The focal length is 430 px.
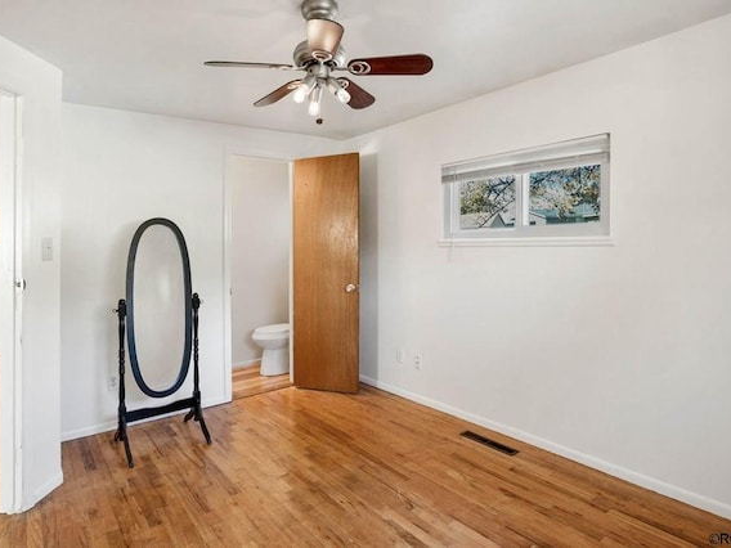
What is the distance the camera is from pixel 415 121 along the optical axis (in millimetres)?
3596

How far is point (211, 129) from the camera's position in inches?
140

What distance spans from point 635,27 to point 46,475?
3.81m

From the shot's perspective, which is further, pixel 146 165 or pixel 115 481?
pixel 146 165

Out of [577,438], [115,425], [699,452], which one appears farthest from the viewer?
[115,425]

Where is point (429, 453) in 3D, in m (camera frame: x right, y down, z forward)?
(0.40, 1.15, 2.77)

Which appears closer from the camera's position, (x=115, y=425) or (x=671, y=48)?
(x=671, y=48)

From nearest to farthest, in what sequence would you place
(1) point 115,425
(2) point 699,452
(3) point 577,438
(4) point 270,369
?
1. (2) point 699,452
2. (3) point 577,438
3. (1) point 115,425
4. (4) point 270,369

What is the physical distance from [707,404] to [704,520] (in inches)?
21.2

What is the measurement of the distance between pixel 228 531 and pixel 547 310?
7.17 ft

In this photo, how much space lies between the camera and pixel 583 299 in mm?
2607

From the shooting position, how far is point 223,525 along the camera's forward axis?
202 centimetres

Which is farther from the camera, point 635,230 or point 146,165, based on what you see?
point 146,165

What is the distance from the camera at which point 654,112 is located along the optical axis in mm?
2310

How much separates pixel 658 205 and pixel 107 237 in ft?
11.4

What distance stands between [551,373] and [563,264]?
0.70 m

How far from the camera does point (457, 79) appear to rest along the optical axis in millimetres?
2753

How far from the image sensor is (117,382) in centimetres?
313

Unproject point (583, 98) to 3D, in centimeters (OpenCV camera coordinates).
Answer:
(128, -103, 257)

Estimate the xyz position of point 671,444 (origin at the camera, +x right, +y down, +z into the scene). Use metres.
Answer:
(1.58, 0.88, 2.29)

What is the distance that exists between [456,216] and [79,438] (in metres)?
3.19

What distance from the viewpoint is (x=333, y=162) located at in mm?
3883

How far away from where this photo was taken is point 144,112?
10.5 feet
